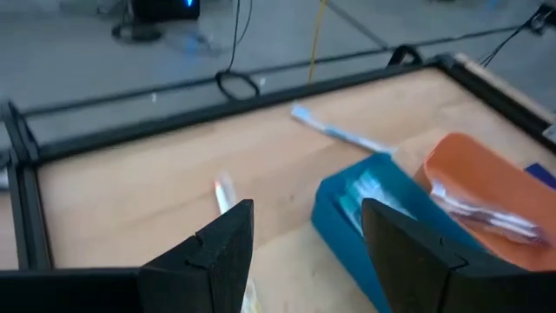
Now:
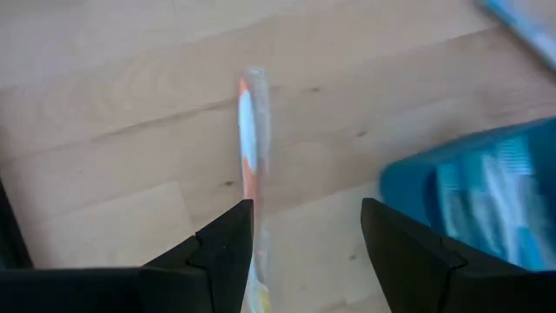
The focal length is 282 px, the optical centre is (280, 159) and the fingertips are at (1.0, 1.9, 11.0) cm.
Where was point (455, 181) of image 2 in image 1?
[350, 202]
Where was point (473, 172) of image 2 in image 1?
[355, 194]
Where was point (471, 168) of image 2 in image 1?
[353, 192]
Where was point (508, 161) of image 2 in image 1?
[367, 181]
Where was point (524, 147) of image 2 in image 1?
[371, 174]
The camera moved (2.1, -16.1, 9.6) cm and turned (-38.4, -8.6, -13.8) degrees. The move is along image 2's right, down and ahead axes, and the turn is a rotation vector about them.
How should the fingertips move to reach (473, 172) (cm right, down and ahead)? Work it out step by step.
Same point in image 1: (355, 194)
Lens distortion: small
With the camera's turn undone = (355, 194) rotated by (38.4, 8.6, 13.8) degrees = (431, 14)
Disparity in y = 14 - 172 = -158 px
Pixels from centre = 14 - 159 = -145 px
Depth = (focal length · move down - pixels from centre · move ahead) / disparity = (282 · (-16.1) - (-145) · 9.6) / (-158) = (-4540.2 - (-1392)) / (-158) = -3148.2 / (-158) = 19.9 cm
Right of the camera ≈ 13.8 cm
Down from the camera ≈ 0.9 cm
From the fingertips = (right, down, depth) - fingertips = (13.8, 0.9, 19.9) - (1.0, 1.9, 11.0) = (12.8, -1.0, 8.9) cm
Between the fingers? no
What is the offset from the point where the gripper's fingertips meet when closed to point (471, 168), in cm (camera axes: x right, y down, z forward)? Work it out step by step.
Same point in image 1: (353, 192)
Lens distortion: small
With the camera's turn undone = (353, 192) rotated by (38.4, 8.6, 13.8) degrees = (430, 11)
Disparity in y = 11 - 168 = -157 px
Pixels from centre = 11 - 159 = -148 px
Depth = (focal length · move down - pixels from centre · move ahead) / disparity = (282 · (-16.1) - (-148) · 9.6) / (-157) = (-4540.2 - (-1420.8)) / (-157) = -3119.4 / (-157) = 19.9 cm
Right of the camera = (x - centre x) · depth / focal length = (471 - 280) · 19.9 / 282 = 13.5 cm
Down from the camera = (y - centre y) · depth / focal length = (168 - 159) · 19.9 / 282 = 0.6 cm
From the fingertips = (right, down, depth) - fingertips = (13.5, 0.6, 19.9) - (1.0, 1.9, 11.0) = (12.5, -1.3, 8.9) cm
Between the fingers? no
